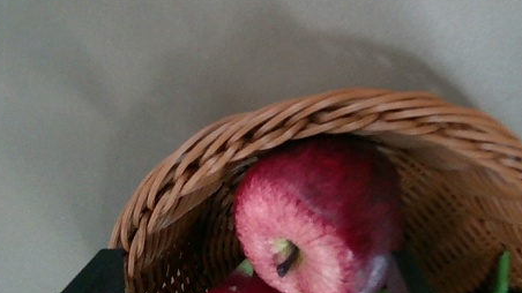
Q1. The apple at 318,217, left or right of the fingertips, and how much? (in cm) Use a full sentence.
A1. The horizontal offset in the image from the tool tip to the apple at 318,217 is 2.3 centimetres to the right.

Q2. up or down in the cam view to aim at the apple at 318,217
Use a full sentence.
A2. To face the apple at 318,217 head-on, the arm should shift in its camera frame up.

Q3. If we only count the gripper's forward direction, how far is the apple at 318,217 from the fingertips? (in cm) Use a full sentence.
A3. Projected onto the approach axis, the distance from the fingertips to the apple at 318,217 comes to 1.1 centimetres.

